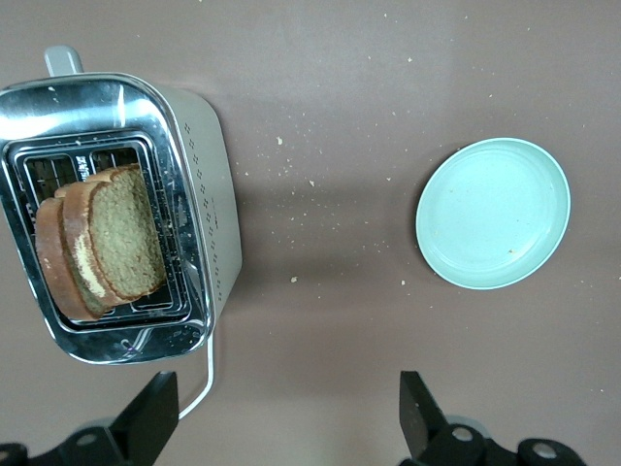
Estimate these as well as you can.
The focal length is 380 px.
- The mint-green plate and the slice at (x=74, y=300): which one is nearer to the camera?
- The slice
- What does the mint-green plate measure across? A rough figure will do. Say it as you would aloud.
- Twenty centimetres
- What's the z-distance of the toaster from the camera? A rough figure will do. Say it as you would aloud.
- Twenty-eight centimetres
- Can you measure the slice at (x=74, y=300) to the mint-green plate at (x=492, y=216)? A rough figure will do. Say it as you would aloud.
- Forty-eight centimetres
